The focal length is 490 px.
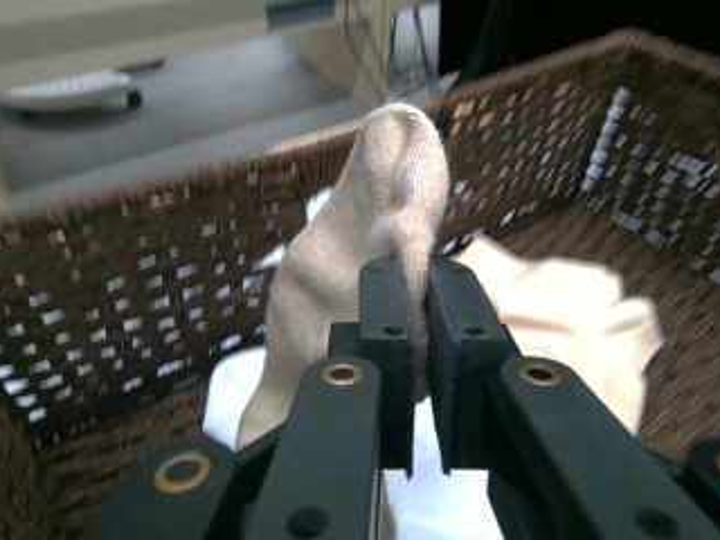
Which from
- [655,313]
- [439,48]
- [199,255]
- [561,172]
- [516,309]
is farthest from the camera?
[439,48]

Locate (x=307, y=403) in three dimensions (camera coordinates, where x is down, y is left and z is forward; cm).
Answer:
(1.8, 0.7, 6.5)

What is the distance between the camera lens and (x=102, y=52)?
119.4 centimetres

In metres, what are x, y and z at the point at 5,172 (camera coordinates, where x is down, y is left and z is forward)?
(-0.292, 1.056, 1.449)

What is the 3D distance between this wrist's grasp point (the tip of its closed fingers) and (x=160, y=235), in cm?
12.7

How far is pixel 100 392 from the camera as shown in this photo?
0.752 ft

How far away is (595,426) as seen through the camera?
60mm

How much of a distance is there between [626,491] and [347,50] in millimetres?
1827

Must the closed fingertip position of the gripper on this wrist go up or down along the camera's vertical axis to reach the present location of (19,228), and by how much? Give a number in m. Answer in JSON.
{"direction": "up", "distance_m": 0.022}

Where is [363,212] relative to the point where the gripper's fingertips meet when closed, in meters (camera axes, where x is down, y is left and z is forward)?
(-0.022, 0.009, 0.007)

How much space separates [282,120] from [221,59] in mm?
592

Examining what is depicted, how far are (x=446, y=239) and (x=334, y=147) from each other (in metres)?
0.111

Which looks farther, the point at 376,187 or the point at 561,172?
the point at 561,172

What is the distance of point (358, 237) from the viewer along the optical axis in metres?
0.123

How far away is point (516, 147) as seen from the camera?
29.2cm

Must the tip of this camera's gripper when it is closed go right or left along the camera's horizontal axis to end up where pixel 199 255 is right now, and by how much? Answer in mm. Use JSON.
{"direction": "left", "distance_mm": 81}

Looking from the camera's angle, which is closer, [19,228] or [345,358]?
[345,358]

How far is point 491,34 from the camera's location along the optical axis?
4.492ft

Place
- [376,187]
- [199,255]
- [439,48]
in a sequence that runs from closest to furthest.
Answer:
[376,187] → [199,255] → [439,48]

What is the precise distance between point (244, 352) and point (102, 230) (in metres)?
0.101

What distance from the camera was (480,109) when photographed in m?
0.259

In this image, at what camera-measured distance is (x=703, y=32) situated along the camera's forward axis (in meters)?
1.028

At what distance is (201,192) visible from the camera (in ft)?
0.651

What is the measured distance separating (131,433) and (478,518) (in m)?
0.160

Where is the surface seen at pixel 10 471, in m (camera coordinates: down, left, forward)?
(0.072, 0.126, 0.175)

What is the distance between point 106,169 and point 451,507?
1.565 m

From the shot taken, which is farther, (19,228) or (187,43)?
(187,43)
